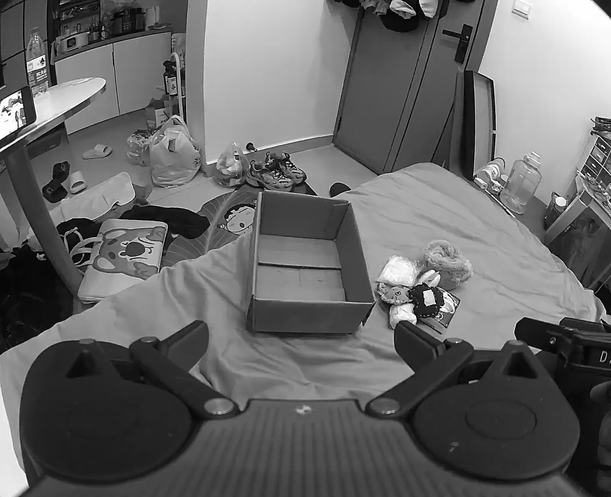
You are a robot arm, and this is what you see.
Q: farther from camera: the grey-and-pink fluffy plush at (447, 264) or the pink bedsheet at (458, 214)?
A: The pink bedsheet.
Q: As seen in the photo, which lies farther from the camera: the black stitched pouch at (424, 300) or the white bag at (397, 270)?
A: The white bag.
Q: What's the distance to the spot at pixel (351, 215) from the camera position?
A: 448 millimeters.
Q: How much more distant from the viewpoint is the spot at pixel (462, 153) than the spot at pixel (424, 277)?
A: 428 millimeters.
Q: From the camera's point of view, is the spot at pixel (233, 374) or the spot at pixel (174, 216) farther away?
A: The spot at pixel (174, 216).
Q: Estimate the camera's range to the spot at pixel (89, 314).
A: 342 millimeters.
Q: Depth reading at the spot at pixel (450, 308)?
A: 419 millimeters.
